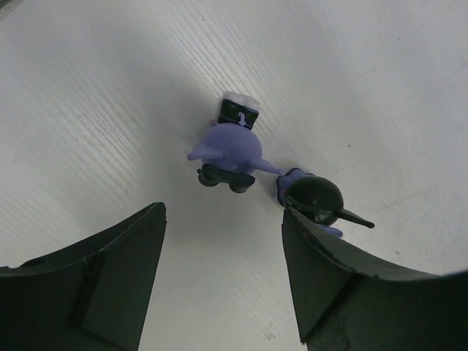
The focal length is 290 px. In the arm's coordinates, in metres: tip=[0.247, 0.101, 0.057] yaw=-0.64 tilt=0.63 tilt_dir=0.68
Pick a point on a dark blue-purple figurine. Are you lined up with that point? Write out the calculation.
Dark blue-purple figurine: pixel (229, 149)
Where the gripper would land if lowered straight down: (212, 184)
Gap right in the picture ≈ 0.006 m
Gap up in the picture ≈ 0.031 m
Picture right, in the arm's axes = (cos(yaw), sin(yaw)) = (cos(-0.64), sin(-0.64)) = (0.802, -0.597)
Picture up, in the arm's axes = (-sin(yaw), cos(yaw)) = (0.597, 0.802)
Move = gap right × picture right + gap up × picture up = 0.006 × (0.802, -0.597) + 0.031 × (0.597, 0.802) = (0.023, 0.021) m
New position = tip + move = (0.247, 0.101) + (0.023, 0.021) = (0.270, 0.122) m
Distance to move = √(0.023² + 0.021²) = 0.031 m
Lined up (within 0.02 m)? 0.031 ≥ 0.02, so no
